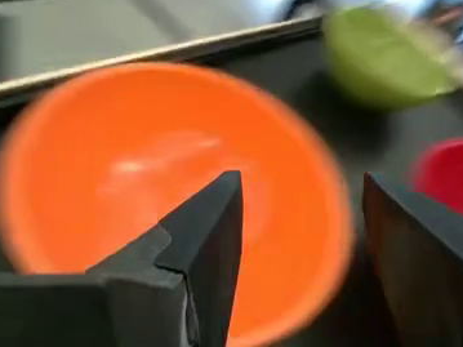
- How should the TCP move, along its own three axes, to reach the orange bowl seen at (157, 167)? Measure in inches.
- It's 4.0 inches to the left, 4.2 inches down and 9.0 inches forward in the gripper's frame.
